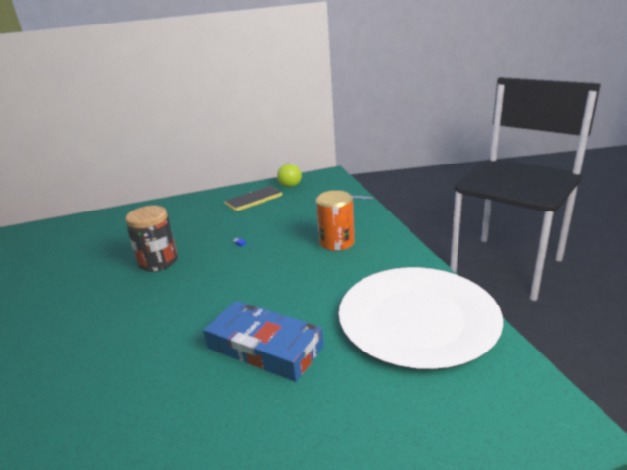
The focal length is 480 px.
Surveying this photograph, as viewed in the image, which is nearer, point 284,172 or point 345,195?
point 345,195

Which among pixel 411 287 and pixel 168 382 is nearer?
pixel 168 382

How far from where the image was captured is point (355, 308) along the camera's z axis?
2.685ft

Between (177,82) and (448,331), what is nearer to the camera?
(448,331)

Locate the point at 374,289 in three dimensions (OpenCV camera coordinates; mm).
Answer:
(111, 98, 866)

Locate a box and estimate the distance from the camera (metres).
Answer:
(265,340), 0.724 metres

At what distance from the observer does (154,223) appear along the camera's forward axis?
3.119 feet

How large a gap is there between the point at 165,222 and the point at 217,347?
329 millimetres

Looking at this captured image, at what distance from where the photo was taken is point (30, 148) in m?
1.27

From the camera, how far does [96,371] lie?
74.9cm

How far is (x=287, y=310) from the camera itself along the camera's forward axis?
848mm

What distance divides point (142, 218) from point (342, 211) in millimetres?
399

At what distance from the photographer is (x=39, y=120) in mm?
1245

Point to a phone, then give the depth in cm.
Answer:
[253,198], 127.5 cm

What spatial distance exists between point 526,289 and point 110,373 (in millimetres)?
1932

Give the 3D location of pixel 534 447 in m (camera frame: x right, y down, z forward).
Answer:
(0.265, 0.256, 0.575)

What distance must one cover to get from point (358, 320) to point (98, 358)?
42.5 centimetres

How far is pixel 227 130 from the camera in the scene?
1.40m

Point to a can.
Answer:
(335, 220)

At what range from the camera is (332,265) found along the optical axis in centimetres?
96.7

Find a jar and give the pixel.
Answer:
(152, 238)
